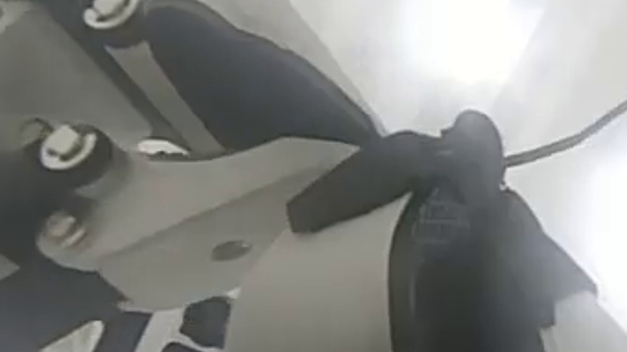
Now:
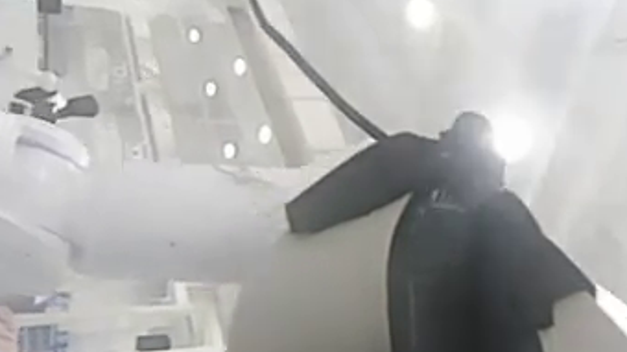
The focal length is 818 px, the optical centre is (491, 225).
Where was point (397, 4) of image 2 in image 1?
hidden
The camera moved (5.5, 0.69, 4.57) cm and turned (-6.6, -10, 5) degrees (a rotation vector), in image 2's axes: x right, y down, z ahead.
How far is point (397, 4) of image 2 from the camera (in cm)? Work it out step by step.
Match in image 1: hidden, so can't triangulate
Depth by eye ≈ 627.1 cm
